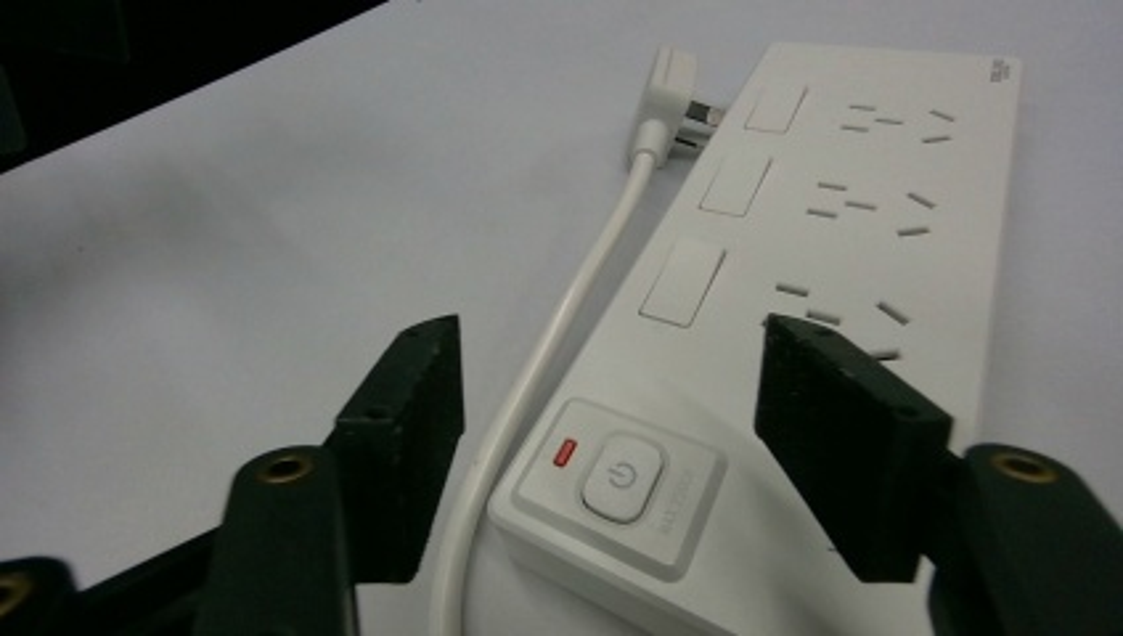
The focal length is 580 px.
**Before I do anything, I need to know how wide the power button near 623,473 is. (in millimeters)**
13 millimeters

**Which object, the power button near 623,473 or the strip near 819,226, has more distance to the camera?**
The strip is more distant.

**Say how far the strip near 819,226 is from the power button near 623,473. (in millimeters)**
Just about 91 millimeters.

